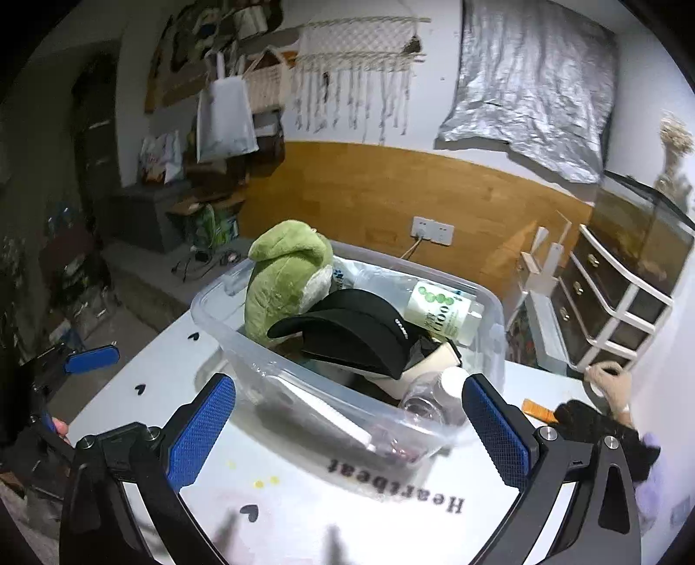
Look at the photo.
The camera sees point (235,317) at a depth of 38.4 cm.
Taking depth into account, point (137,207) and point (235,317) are 141.8 cm apart.
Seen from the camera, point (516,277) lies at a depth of 88.1 cm.
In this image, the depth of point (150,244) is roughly 126.6 cm.
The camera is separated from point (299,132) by 100.1 cm.
